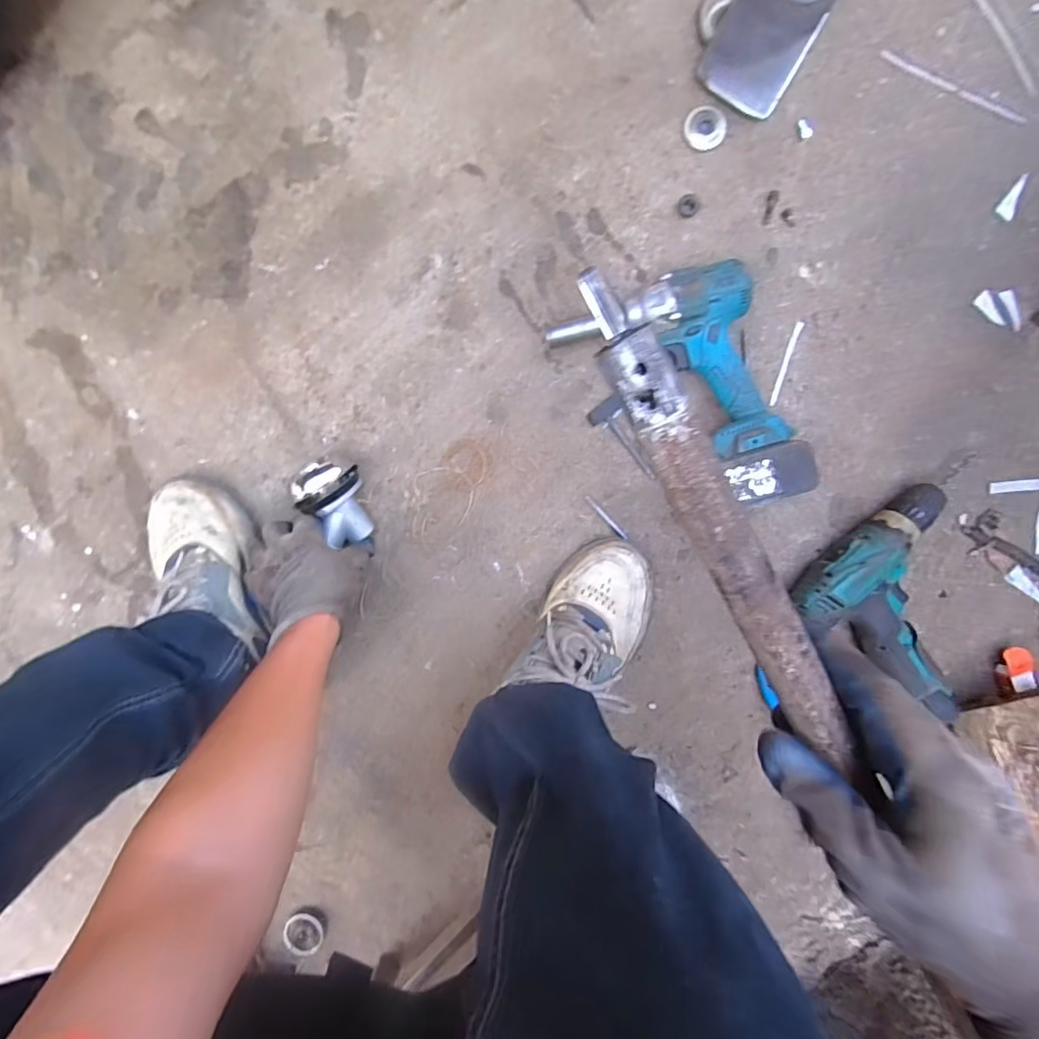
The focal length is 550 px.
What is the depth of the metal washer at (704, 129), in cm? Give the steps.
Opposite edges: (704, 105), (704, 152)
Actual size ~ 4.9 cm
Size in the image = 152 - 105 = 47 px
Depth = focal length * actual size / size in the image = 550 * 4.9 / 47 = 57.3 cm
